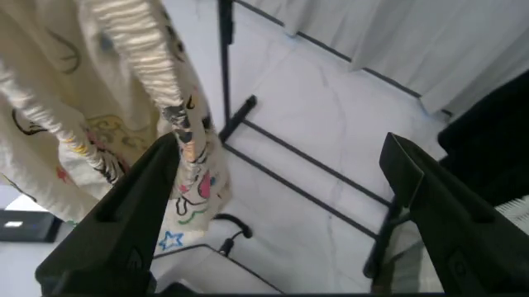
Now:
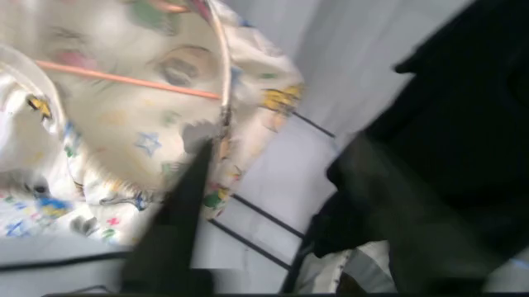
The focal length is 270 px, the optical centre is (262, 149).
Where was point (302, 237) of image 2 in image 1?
[389, 205]
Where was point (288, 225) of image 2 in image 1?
[375, 194]
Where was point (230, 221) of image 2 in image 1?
[311, 188]
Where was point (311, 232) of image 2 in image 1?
[399, 201]
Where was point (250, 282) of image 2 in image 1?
[336, 250]
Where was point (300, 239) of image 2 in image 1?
[387, 208]
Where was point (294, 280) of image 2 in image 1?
[384, 250]
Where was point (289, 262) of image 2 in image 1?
[377, 232]
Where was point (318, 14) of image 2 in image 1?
out of view
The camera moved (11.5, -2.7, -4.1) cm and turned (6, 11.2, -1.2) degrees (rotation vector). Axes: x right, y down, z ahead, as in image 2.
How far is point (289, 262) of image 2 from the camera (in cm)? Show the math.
Same point in image 1: (377, 232)
Lens distortion: small
With the camera's turn undone = (377, 232) rotated by (-6, -11.2, 1.2) degrees = (320, 260)
Disparity in x = 320 − 289 = 31 px
Pixels from centre = 320 − 262 = 58 px
Depth = (focal length × move right − pixels from centre × move ahead) ÷ disparity = (270 × 11.5 − 58 × (-4.1)) ÷ 31 = (3105 − (-237.8)) ÷ 31 = 3342.8 ÷ 31 = 107.8 cm
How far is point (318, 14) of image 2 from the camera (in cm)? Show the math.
Same point in image 1: out of view, so can't triangulate
Depth ≈ 109.9 cm
